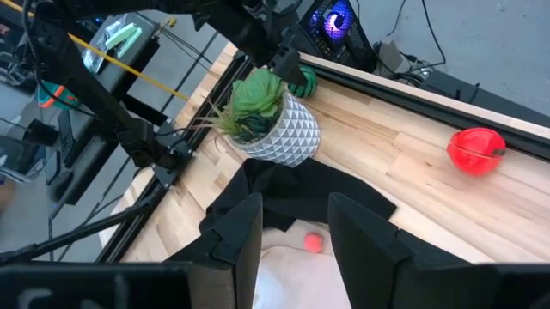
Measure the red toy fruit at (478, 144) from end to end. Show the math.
Physical size ≈ 5.8 cm
Edge pixels: (465, 172), (486, 129)
Size in pixels = sqrt((486 - 465)^2 + (172 - 129)^2) = 48 px
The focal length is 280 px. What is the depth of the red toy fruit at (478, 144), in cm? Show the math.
Depth = focal length * physical size / size in pixels = 280 * 5.8 / 48 = 33.8 cm
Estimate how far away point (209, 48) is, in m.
2.651
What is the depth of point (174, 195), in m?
0.721
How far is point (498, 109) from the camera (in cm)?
68.6
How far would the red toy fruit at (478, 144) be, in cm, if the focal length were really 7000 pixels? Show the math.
Depth = focal length * physical size / size in pixels = 7000 * 5.8 / 48 = 845.8 cm
